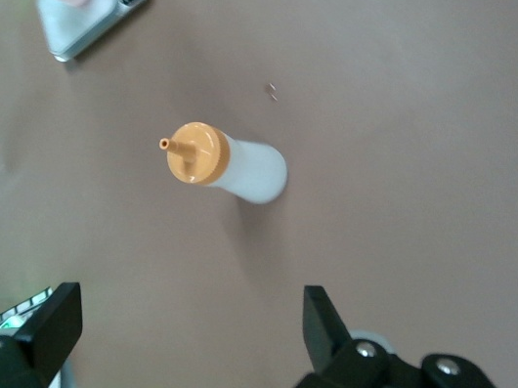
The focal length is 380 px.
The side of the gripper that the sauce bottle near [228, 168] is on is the right.
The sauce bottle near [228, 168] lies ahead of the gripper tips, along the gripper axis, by 16.8 centimeters.
